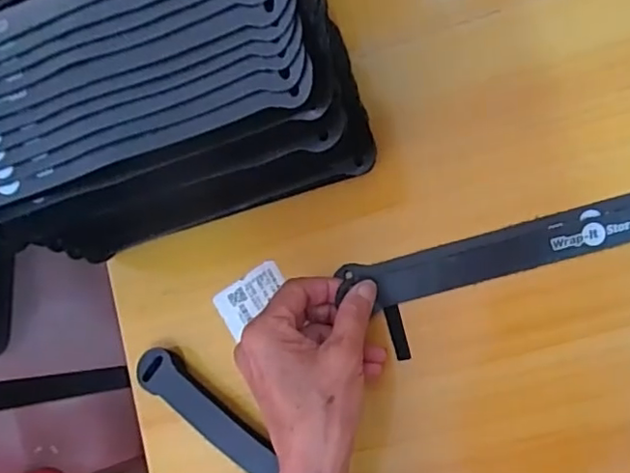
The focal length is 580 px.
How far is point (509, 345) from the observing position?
0.325 metres

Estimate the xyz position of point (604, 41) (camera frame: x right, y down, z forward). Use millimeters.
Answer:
(171, -114, 330)

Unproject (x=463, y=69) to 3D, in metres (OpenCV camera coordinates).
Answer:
(0.095, -0.103, 0.361)

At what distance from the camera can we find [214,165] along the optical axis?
1.002 feet

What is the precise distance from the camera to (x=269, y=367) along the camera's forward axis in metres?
0.301

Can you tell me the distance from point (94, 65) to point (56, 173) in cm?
5.3

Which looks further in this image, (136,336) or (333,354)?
(136,336)

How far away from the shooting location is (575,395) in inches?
12.06

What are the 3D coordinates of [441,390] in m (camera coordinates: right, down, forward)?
(0.078, 0.095, 0.335)

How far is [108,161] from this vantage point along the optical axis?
0.950ft

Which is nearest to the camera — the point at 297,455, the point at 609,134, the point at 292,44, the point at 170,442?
the point at 292,44

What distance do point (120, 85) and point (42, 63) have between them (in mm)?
40

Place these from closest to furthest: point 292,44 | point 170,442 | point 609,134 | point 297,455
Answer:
1. point 292,44
2. point 297,455
3. point 609,134
4. point 170,442

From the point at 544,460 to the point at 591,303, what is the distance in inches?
3.79

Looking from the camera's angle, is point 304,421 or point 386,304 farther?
point 386,304

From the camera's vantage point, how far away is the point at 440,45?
36.8cm

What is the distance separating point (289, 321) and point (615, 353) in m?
0.186

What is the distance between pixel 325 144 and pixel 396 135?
0.099m

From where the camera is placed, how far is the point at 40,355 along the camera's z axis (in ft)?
3.708

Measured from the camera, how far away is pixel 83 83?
11.52 inches

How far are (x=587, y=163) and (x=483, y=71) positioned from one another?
0.281ft

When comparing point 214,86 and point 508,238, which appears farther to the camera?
point 508,238

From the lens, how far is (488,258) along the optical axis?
13.11 inches
